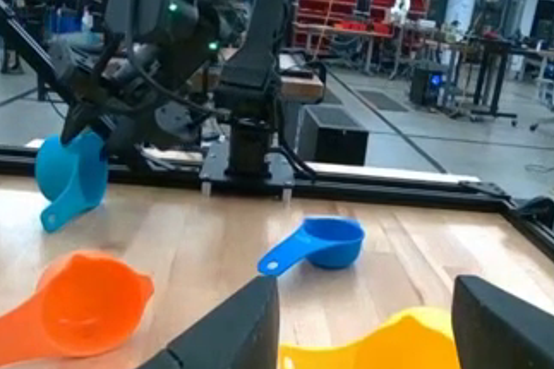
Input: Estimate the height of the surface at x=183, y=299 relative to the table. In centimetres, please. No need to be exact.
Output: 0
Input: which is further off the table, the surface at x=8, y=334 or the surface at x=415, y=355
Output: surface at x=415, y=355
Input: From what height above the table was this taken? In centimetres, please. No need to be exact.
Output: 26
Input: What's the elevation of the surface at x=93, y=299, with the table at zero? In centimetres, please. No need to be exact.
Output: 4
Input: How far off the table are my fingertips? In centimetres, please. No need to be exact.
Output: 20
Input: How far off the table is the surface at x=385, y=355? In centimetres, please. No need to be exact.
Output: 6
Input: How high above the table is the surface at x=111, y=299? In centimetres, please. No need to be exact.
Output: 4
